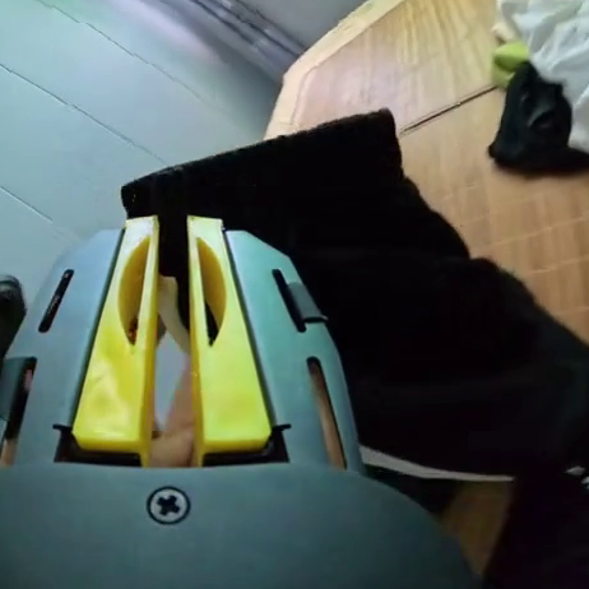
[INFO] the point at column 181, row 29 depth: 73.2 inches
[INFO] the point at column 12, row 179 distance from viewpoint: 44.2 inches
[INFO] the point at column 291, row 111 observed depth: 50.3 inches
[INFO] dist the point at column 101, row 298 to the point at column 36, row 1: 94.5 inches
